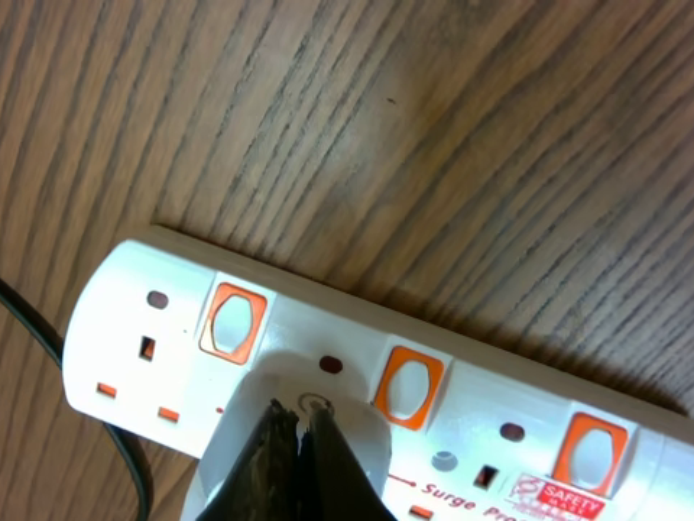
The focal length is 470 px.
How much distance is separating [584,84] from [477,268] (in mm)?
58

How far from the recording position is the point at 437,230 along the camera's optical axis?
14.5cm

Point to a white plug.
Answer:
(227, 430)

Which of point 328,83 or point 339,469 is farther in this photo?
point 328,83

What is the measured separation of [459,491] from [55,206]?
16.1 centimetres

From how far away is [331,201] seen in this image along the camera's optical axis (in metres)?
0.145

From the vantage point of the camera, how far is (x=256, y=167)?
144 mm

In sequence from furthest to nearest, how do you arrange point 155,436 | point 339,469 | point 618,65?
point 155,436 > point 618,65 > point 339,469

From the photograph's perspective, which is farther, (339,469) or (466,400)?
(466,400)

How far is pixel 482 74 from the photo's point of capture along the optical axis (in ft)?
0.430

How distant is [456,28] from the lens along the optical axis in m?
0.128

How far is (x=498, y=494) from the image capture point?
0.464 ft

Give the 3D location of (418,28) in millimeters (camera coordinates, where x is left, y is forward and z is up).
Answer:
(-19, 128, 63)

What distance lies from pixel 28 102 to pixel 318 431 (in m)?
0.143

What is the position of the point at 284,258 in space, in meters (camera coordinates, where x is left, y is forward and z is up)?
(0.021, 0.152, 0.001)

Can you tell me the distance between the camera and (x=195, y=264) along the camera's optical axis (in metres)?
0.134

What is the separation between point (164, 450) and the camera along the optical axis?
0.183 metres

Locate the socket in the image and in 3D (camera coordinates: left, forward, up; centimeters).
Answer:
(500, 420), at (-4.3, 13.7, -4.5)

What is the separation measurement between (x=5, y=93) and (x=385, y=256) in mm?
135

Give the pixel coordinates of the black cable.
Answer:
(36,333)
